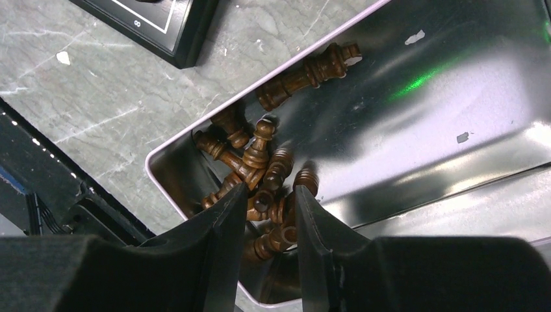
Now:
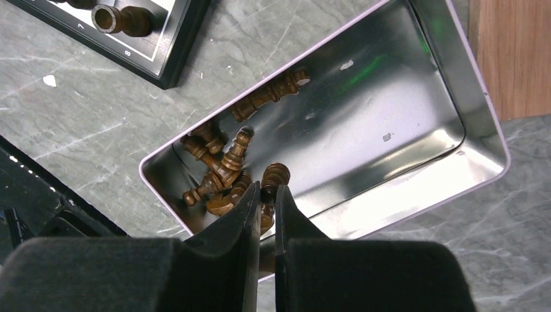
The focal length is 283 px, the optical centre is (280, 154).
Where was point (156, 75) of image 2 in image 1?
[170, 50]
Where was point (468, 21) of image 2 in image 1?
out of view
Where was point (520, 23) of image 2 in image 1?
out of view
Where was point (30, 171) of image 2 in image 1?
[52, 156]
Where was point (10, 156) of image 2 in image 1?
[33, 139]
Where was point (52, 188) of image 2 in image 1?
[73, 174]
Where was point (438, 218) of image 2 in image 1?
hidden
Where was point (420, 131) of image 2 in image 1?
[513, 131]
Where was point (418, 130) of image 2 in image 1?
[510, 130]
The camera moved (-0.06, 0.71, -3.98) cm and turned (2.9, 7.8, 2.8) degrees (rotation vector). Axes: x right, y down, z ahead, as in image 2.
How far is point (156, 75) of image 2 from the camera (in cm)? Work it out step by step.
Match in image 1: (170, 50)
Lens distortion: small
With the camera's turn undone = (170, 50) rotated by (-2.9, -7.8, -2.8) degrees = (120, 66)
Shift in x = 120 − 156 = -36 px
Pixels from centre = 120 − 280 = -160 px
Depth = (focal length × move right − pixels from centre × move ahead) / shift = (283 × (-0.06) − (-160) × (-3.98)) / (-36) = (-16.98 − 636.8) / (-36) = -653.78 / (-36) = 18.2 cm
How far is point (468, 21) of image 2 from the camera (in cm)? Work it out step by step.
Match in image 1: out of view, so can't triangulate
Depth by eye ≈ 16.7 cm
